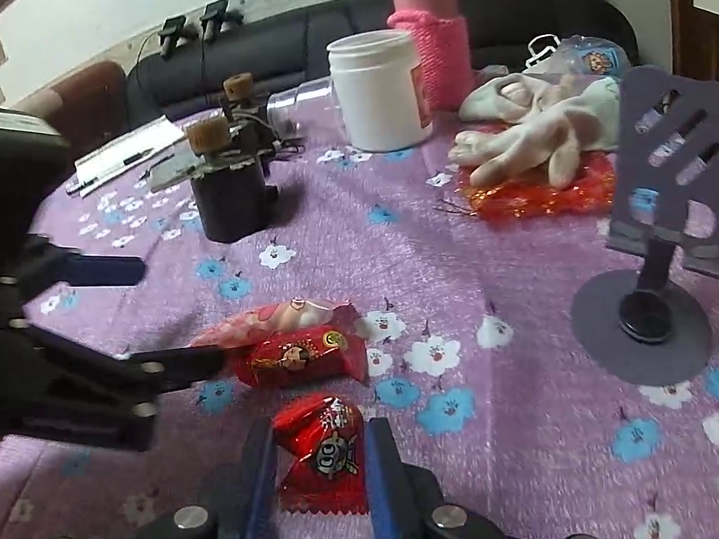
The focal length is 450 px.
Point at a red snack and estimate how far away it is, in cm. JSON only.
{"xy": [312, 354], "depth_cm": 21.0}
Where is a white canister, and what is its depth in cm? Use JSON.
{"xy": [377, 72], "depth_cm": 34.5}
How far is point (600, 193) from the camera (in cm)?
23.6
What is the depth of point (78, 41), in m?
1.62
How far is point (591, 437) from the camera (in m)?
0.16
